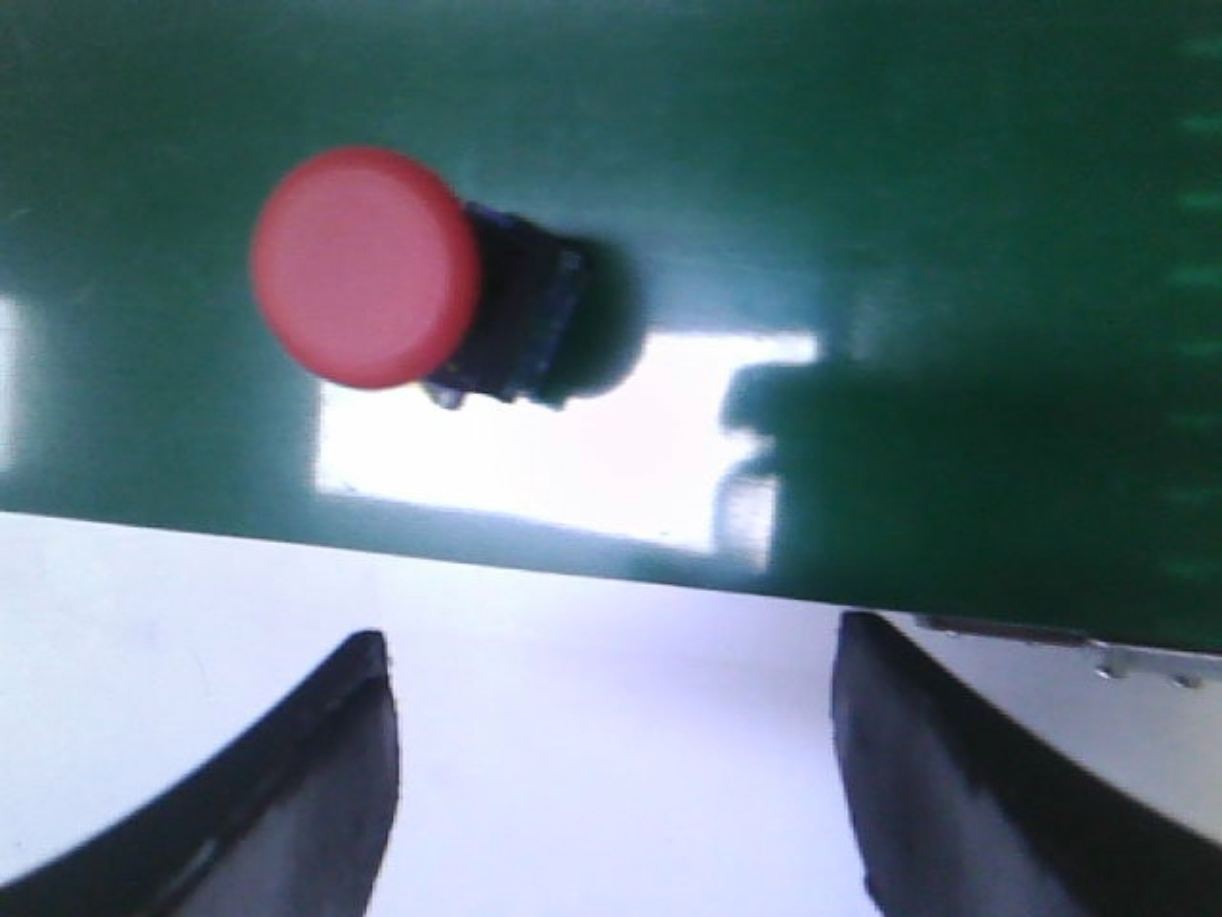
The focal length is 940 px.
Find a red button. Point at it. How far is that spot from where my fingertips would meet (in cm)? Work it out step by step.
Where the fingertips would meet: at (629, 694), depth ~ 11.7 cm
Red button: at (363, 253), depth ~ 15.4 cm
Forward = object depth - fingertip depth = 15.4 - 11.7 = 3.7 cm
Right of the fingertips ~ -4.2 cm
Down from the fingertips ~ -6.2 cm
Total distance = sqrt(forward**2 + right**2 + down**2) = sqrt(3.7**2 + (-4.2)**2 + (-6.2)**2) = 8.4 cm
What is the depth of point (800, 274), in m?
0.205
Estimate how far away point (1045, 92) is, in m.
0.193
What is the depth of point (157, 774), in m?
0.328
